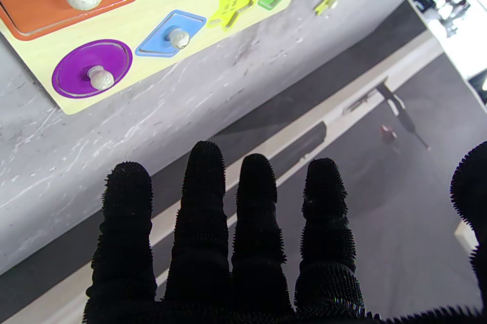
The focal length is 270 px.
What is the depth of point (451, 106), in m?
0.902
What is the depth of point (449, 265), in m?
0.704
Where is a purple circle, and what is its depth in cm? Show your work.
Pixel: (105, 52)
Endpoints: (53, 86), (131, 51)
Size in the image = sqrt((131 - 53)^2 + (86 - 51)^2) = 85 px
True size ≈ 4.9 cm
Depth = focal length * true size / size in the image = 270 * 4.9 / 85 = 15.6 cm
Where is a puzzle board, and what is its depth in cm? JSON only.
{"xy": [157, 11], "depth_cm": 15.7}
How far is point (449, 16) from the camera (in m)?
3.041
